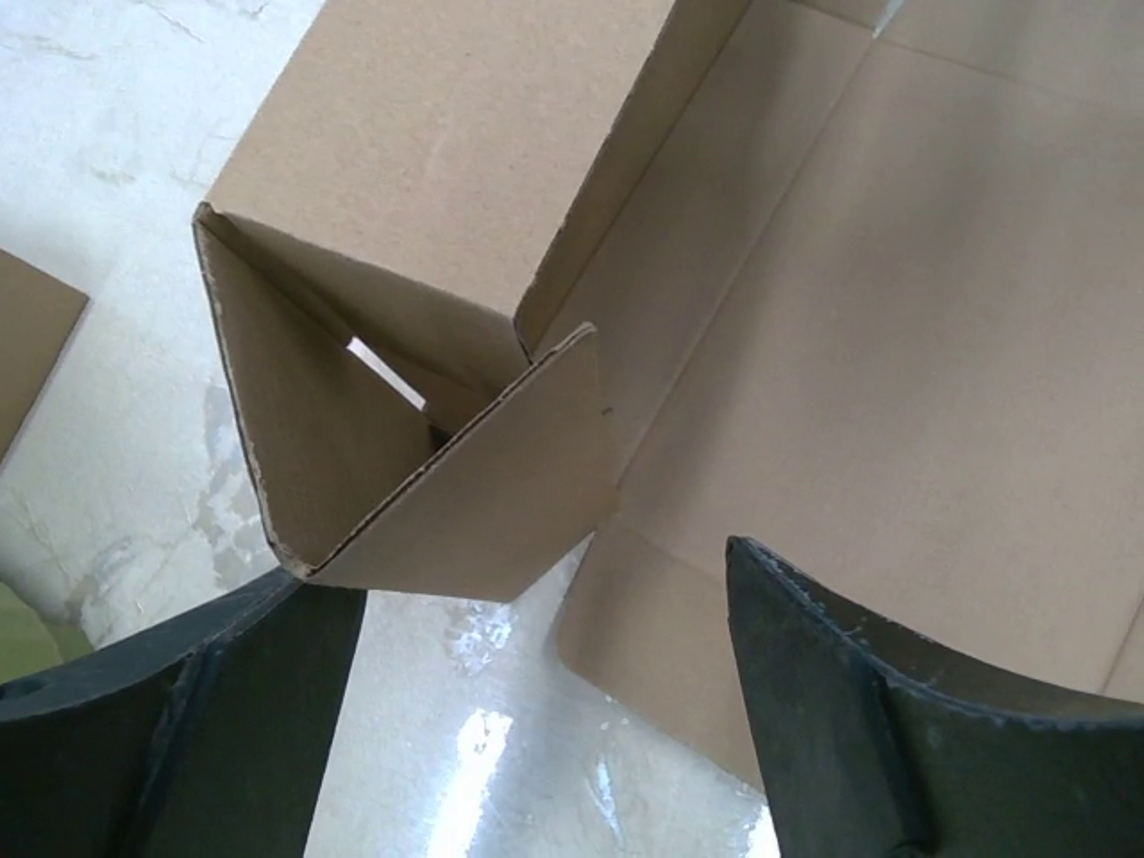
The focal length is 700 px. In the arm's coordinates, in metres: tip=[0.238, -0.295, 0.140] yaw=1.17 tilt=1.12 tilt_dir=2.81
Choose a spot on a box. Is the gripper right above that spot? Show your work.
Box: pixel (848, 338)
Where the gripper would land: (604, 584)
Gap right in the picture: about 0.100 m
Gap up in the picture: about 0.097 m
Picture right, in the arm's axes = (cos(yaw), sin(yaw)) = (cos(1.17), sin(1.17)) = (0.390, 0.921)
Picture up, in the arm's axes = (-sin(yaw), cos(yaw)) = (-0.921, 0.390)
Move = gap right * picture right + gap up * picture up = 0.100 * (0.390, 0.921) + 0.097 * (-0.921, 0.390) = (-0.050, 0.130) m
Goal = tip + move = (0.238, -0.295) + (-0.050, 0.130) = (0.188, -0.165) m
Distance to move = sqrt((-0.050)^2 + 0.130^2) = 0.139 m
Lined up (within 0.02 m)? 0.139 >= 0.02, so no
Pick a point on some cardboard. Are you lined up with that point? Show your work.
Cardboard: pixel (42, 308)
Where the gripper would land: (604, 584)
Gap right in the picture: about -0.243 m
Gap up in the picture: about 0.117 m
Picture right, in the arm's axes = (cos(yaw), sin(yaw)) = (cos(1.17), sin(1.17)) = (0.390, 0.921)
Picture up, in the arm's axes = (-sin(yaw), cos(yaw)) = (-0.921, 0.390)
Move = gap right * picture right + gap up * picture up = -0.243 * (0.390, 0.921) + 0.117 * (-0.921, 0.390) = (-0.203, -0.178) m
Goal = tip + move = (0.238, -0.295) + (-0.203, -0.178) = (0.035, -0.473) m
Distance to move = sqrt((-0.203)^2 + (-0.178)^2) = 0.270 m
Lined up (within 0.02 m)? 0.270 >= 0.02, so no
